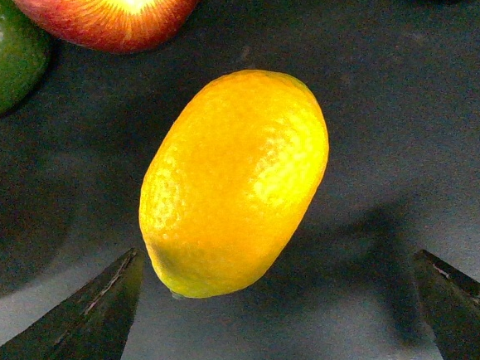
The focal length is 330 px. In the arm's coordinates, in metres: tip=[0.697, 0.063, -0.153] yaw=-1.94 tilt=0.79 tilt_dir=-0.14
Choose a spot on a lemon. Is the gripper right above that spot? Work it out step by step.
Lemon: at (235, 184)
Going straight down, the gripper lands at: (273, 261)
Offset right in the picture ≈ -0.008 m
Offset up in the picture ≈ 0.020 m
Picture right, in the arm's axes = (cos(yaw), sin(yaw)) = (cos(-1.94), sin(-1.94)) = (-0.361, -0.933)
Picture up, in the arm's axes = (-sin(yaw), cos(yaw)) = (0.933, -0.361)
Move = offset right * picture right + offset up * picture up = -0.008 * (-0.361, -0.933) + 0.020 * (0.933, -0.361) = (0.022, 0.000) m
Goal = tip + move = (0.697, 0.063) + (0.022, 0.000) = (0.719, 0.063) m
Distance to move = sqrt(0.022^2 + 0.000^2) = 0.022 m
Lined up (within 0.02 m)? 0.022 >= 0.02, so no
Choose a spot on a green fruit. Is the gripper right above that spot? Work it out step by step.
Green fruit: at (7, 59)
Going straight down, the gripper lands at: (273, 261)
Offset right in the picture ≈ -0.101 m
Offset up in the picture ≈ 0.075 m
Picture right, in the arm's axes = (cos(yaw), sin(yaw)) = (cos(-1.94), sin(-1.94)) = (-0.361, -0.933)
Picture up, in the arm's axes = (-sin(yaw), cos(yaw)) = (0.933, -0.361)
Move = offset right * picture right + offset up * picture up = -0.101 * (-0.361, -0.933) + 0.075 * (0.933, -0.361) = (0.106, 0.067) m
Goal = tip + move = (0.697, 0.063) + (0.106, 0.067) = (0.803, 0.130) m
Distance to move = sqrt(0.106^2 + 0.067^2) = 0.125 m
Lined up (within 0.02 m)? 0.125 >= 0.02, so no
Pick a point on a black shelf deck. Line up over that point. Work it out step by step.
Black shelf deck: at (380, 109)
Going straight down, the gripper lands at: (273, 261)
Offset right in the picture ≈ 0.041 m
Offset up in the picture ≈ 0.061 m
Picture right, in the arm's axes = (cos(yaw), sin(yaw)) = (cos(-1.94), sin(-1.94)) = (-0.361, -0.933)
Picture up, in the arm's axes = (-sin(yaw), cos(yaw)) = (0.933, -0.361)
Move = offset right * picture right + offset up * picture up = 0.041 * (-0.361, -0.933) + 0.061 * (0.933, -0.361) = (0.042, -0.060) m
Goal = tip + move = (0.697, 0.063) + (0.042, -0.060) = (0.739, 0.003) m
Distance to move = sqrt(0.042^2 + (-0.060)^2) = 0.073 m
Lined up to begin with (within 0.02 m)? 0.073 >= 0.02, so no
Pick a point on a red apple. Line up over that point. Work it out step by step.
Red apple: at (107, 12)
Going straight down, the gripper lands at: (273, 261)
Offset right in the picture ≈ -0.050 m
Offset up in the picture ≈ 0.078 m
Picture right, in the arm's axes = (cos(yaw), sin(yaw)) = (cos(-1.94), sin(-1.94)) = (-0.361, -0.933)
Picture up, in the arm's axes = (-sin(yaw), cos(yaw)) = (0.933, -0.361)
Move = offset right * picture right + offset up * picture up = -0.050 * (-0.361, -0.933) + 0.078 * (0.933, -0.361) = (0.091, 0.018) m
Goal = tip + move = (0.697, 0.063) + (0.091, 0.018) = (0.788, 0.081) m
Distance to move = sqrt(0.091^2 + 0.018^2) = 0.093 m
Lined up to begin with (within 0.02 m)? 0.093 >= 0.02, so no
